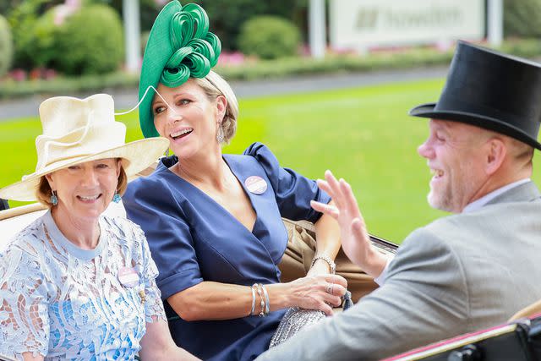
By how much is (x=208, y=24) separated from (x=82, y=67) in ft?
62.7

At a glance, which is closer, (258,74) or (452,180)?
(452,180)

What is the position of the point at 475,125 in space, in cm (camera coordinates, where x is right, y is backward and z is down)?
(48, -214, -13)

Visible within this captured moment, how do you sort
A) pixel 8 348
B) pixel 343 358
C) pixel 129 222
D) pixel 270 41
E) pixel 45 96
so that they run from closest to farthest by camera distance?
pixel 343 358 → pixel 8 348 → pixel 129 222 → pixel 45 96 → pixel 270 41

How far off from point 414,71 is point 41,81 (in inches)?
357

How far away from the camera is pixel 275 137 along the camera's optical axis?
13680mm

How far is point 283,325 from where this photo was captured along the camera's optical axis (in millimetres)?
3016

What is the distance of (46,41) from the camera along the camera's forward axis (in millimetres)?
21531

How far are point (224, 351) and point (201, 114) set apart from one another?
0.81 metres

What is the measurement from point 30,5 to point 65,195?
19.7m

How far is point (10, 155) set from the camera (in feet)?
40.5

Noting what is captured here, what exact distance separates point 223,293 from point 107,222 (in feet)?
1.43

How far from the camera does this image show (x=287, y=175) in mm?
3512

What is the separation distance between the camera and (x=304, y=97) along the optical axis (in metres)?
18.9

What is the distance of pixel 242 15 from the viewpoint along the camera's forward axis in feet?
94.2

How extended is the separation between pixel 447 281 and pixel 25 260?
46.1 inches

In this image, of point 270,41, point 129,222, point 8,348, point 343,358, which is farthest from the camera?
point 270,41

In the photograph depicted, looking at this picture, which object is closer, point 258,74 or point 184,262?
point 184,262

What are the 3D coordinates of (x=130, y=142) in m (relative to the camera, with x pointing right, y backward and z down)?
(-0.42, -2.70, -0.11)

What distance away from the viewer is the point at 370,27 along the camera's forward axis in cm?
2464

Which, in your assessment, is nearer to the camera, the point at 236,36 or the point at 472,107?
the point at 472,107

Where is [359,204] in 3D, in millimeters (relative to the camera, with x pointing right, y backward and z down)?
(933, -9508, 248)

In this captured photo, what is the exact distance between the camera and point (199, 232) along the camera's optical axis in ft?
9.90
